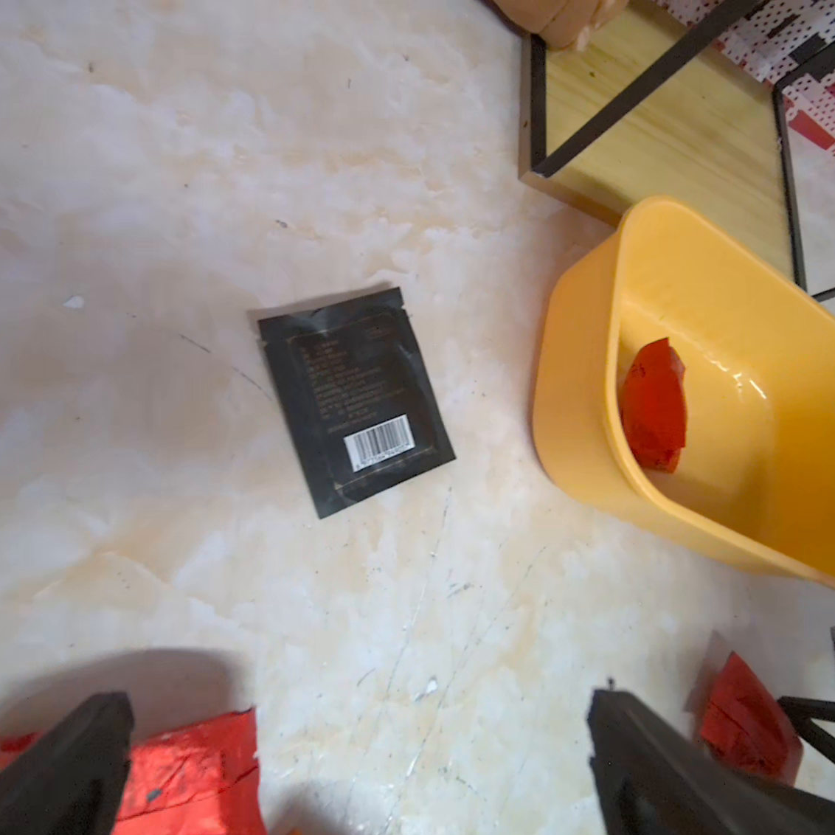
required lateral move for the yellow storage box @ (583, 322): right
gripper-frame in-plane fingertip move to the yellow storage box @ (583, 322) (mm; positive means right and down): [115, -24]
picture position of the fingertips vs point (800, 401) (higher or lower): lower
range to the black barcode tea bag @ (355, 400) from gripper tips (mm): 156
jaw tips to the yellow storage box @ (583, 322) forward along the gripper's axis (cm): 18.4
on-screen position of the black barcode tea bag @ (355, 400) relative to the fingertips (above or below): above
